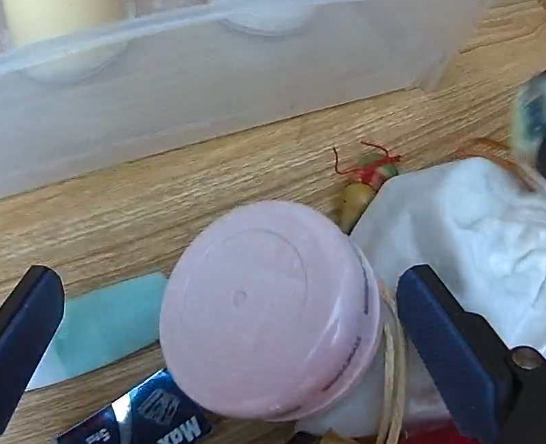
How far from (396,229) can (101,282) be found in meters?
0.103

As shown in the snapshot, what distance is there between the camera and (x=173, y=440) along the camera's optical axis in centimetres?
12.0

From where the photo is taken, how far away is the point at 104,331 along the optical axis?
0.125m

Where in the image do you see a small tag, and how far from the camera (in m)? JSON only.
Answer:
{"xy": [535, 122], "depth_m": 0.103}

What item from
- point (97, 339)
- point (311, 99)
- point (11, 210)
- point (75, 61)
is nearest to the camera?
point (75, 61)

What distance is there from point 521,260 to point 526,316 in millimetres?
17

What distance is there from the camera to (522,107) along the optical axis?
0.352ft

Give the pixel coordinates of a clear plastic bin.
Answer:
(164,94)

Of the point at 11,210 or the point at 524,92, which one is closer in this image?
the point at 524,92

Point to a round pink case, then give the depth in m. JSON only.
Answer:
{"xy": [266, 319], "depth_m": 0.100}

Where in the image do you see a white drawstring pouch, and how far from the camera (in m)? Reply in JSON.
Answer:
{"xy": [477, 244], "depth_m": 0.110}

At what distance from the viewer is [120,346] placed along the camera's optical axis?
0.125 meters

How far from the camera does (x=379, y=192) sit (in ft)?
0.501

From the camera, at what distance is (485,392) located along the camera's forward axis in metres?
0.071

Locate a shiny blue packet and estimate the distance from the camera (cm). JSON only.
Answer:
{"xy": [140, 438], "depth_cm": 11.8}

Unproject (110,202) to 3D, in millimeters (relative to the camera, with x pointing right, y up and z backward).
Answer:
(-63, 6, -155)

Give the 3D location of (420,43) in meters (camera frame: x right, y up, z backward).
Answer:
(0.069, 0.078, -0.170)

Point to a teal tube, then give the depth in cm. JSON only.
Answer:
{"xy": [109, 326], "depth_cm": 12.6}

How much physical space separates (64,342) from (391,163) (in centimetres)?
14.2

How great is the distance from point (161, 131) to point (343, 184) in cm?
8.1

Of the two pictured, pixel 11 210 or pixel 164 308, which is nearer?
pixel 164 308

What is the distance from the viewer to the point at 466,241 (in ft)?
0.360

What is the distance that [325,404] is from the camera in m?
0.101
